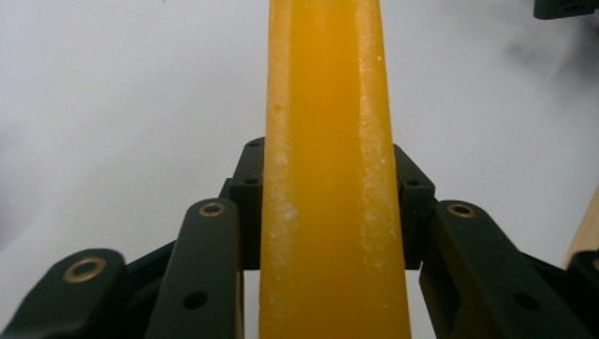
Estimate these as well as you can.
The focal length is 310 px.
Q: What distance is the block seen at column 325, row 170 from the camera at? Roughly is fine. Don't use digits.
A: Seventy-five millimetres
Q: What distance is the surface at column 537, row 188 from the camera at? Roughly is fine. Don't use digits.
A: Two hundred forty-one millimetres
Q: What distance is the surface at column 194, row 235 from the camera at? Roughly is fine. Don't use digits.
A: Sixty-seven millimetres
Q: What distance is the surface at column 466, row 165 from the camera at? Roughly is fine. Don't use digits.
A: Two hundred forty millimetres
Q: What distance is the surface at column 533, row 141 from the camera at? Roughly is fine. Don't use digits.
A: Two hundred fifty-six millimetres
Q: What distance is the surface at column 522, row 245 from the camera at? Roughly is fine. Don't use digits.
A: Two hundred twenty-two millimetres
